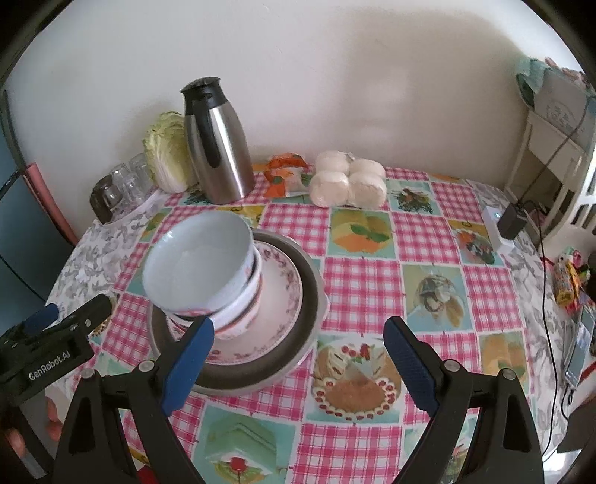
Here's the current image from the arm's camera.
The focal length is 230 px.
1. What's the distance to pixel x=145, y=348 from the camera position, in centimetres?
roughly 28 cm
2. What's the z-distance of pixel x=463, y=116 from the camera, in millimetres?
roughly 392 mm
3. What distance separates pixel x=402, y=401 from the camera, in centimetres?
roughly 22 cm
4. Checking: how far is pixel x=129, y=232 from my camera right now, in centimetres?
roughly 47 cm
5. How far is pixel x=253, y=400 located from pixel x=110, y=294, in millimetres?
roughly 367 mm
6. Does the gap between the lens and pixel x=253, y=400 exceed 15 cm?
yes
